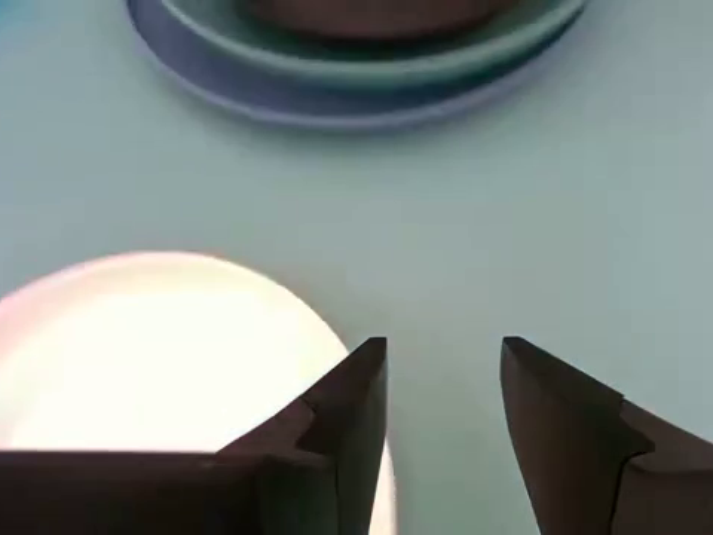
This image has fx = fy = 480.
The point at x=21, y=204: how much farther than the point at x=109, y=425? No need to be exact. 0.05m
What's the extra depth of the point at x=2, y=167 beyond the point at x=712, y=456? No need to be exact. 0.20m
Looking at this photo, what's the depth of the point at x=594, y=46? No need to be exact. 0.25m
